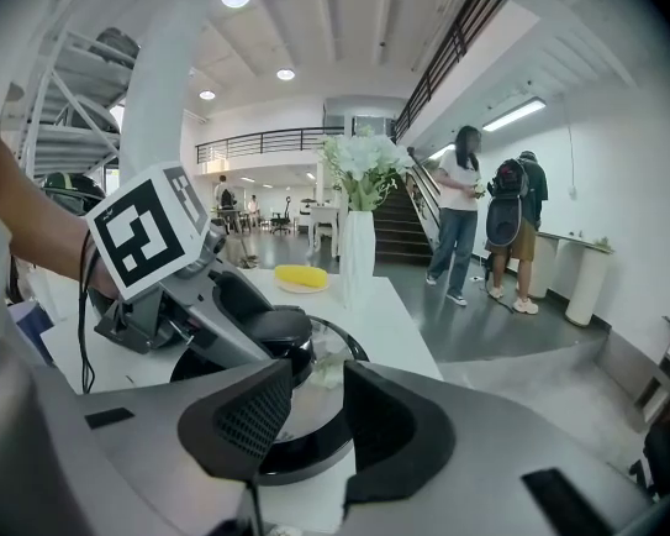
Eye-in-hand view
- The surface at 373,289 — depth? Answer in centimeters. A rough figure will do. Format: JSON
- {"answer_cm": 53}
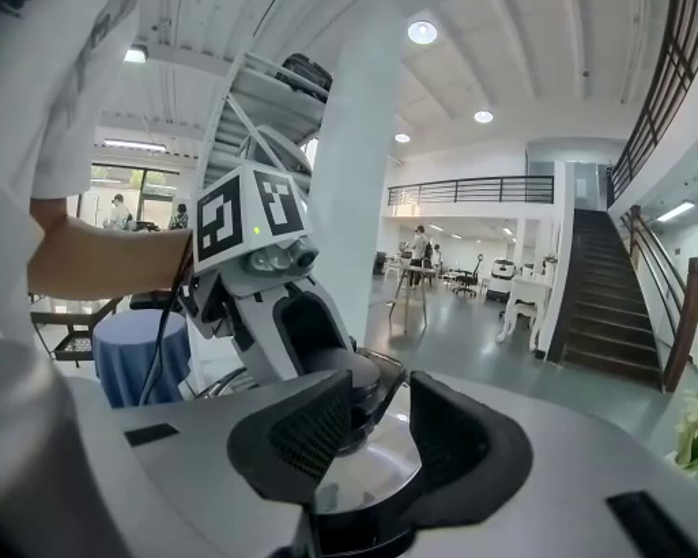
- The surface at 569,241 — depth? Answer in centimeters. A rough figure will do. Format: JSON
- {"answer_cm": 128}
